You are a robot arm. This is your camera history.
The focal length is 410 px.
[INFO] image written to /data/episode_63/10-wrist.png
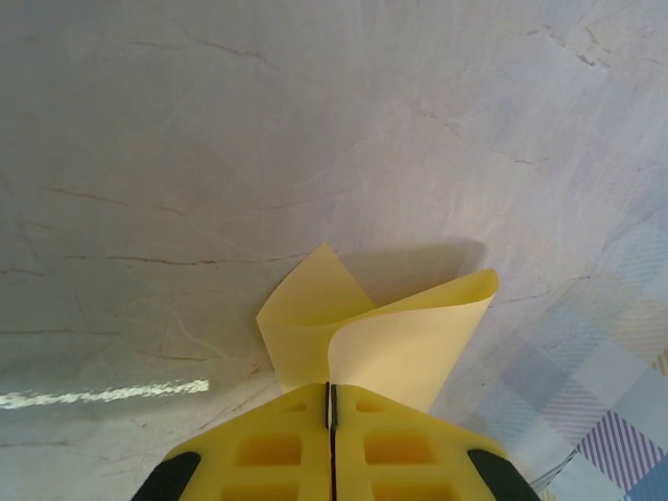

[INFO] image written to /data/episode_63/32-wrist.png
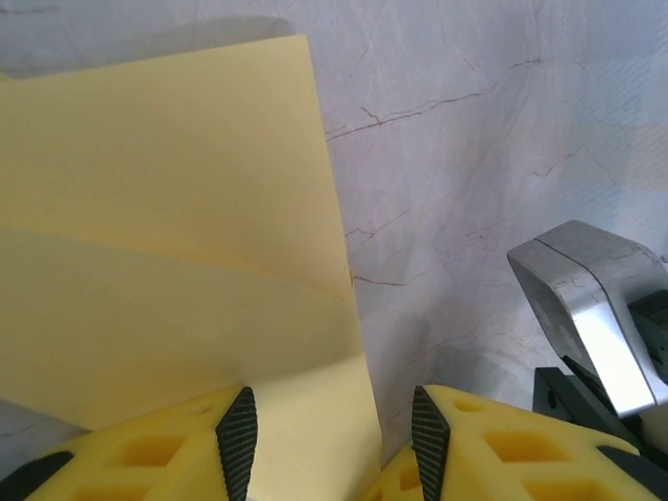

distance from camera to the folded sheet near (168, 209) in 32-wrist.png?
7.1 centimetres
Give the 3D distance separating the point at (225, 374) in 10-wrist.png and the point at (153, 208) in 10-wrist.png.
4.5 centimetres
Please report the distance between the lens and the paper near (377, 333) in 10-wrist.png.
10.1 centimetres
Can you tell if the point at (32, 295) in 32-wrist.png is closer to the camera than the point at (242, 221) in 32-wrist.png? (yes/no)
Yes
